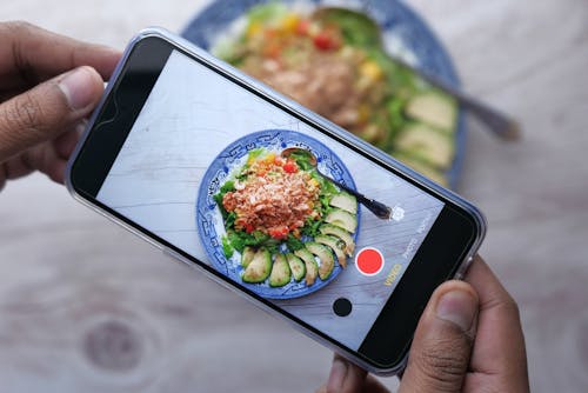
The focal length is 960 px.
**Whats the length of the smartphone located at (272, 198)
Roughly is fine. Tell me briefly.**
The overall length of the smartphone located at (272, 198) works out to 14 cm.

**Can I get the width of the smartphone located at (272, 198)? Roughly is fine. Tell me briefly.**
In reality, the smartphone located at (272, 198) is 7 cm wide.

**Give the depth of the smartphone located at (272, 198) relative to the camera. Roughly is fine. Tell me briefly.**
In camera coordinates, the smartphone located at (272, 198) has a depth of 35 cm.

